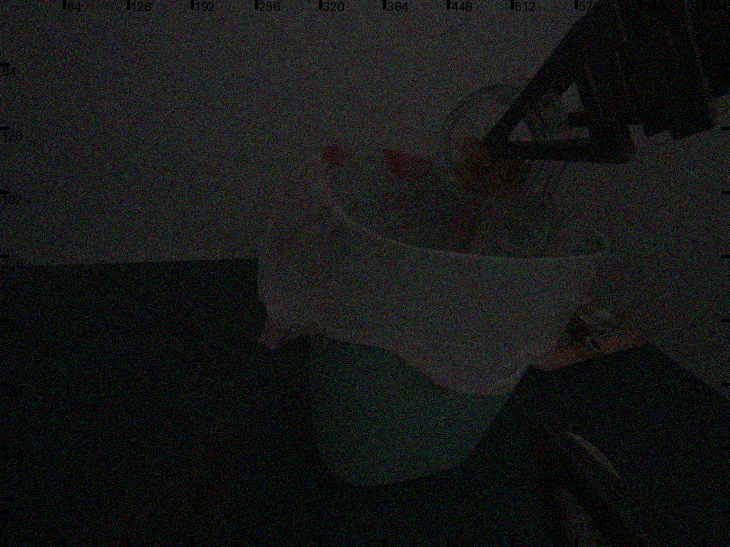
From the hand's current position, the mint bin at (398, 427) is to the right.
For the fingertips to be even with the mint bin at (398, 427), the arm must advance 10 cm.
